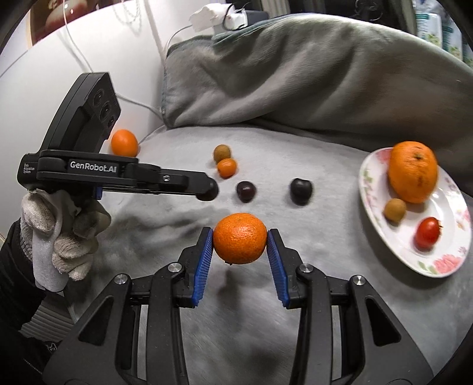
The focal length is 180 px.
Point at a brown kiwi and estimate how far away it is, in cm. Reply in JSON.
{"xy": [222, 152], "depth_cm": 25.6}
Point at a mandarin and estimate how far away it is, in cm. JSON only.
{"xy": [239, 238], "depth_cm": 10.7}
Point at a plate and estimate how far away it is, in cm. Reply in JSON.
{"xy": [375, 213], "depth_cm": 13.3}
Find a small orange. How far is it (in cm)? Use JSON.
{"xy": [227, 167], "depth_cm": 23.9}
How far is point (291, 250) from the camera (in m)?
0.094
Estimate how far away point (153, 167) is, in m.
0.125
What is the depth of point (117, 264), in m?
0.174
